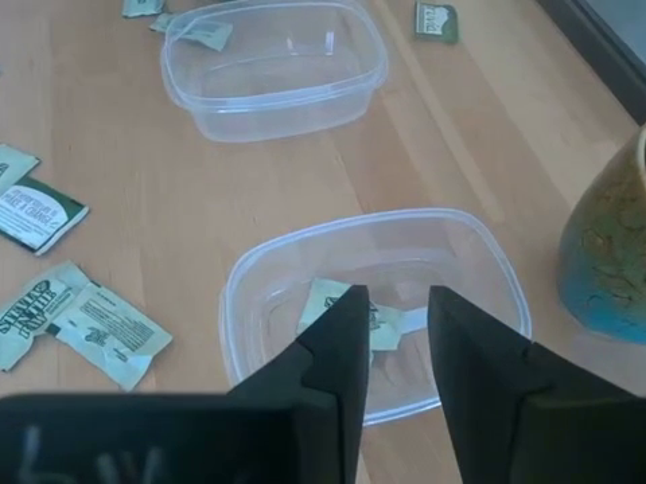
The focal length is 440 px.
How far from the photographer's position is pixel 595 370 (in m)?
0.241

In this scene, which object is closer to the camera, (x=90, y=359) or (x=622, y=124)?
(x=90, y=359)

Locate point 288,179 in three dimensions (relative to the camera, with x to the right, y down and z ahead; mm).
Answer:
(-23, -43, 301)

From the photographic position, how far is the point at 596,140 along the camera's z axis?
0.322 m

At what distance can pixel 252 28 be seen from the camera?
34.2 cm

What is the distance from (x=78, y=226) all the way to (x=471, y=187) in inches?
10.12

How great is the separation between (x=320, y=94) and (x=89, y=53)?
0.669 ft

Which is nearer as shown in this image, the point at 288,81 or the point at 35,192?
the point at 35,192

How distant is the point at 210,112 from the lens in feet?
0.908

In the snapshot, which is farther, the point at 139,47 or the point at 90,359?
the point at 139,47

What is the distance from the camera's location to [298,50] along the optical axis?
0.358 m

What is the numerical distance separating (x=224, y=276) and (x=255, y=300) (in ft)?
0.082

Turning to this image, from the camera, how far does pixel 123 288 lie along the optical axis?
10.35 inches

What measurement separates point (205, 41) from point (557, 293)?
0.309 m

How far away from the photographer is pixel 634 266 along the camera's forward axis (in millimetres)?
177

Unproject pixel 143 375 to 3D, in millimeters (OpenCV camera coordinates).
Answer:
(-94, 71, 238)

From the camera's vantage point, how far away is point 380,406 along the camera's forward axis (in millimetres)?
230
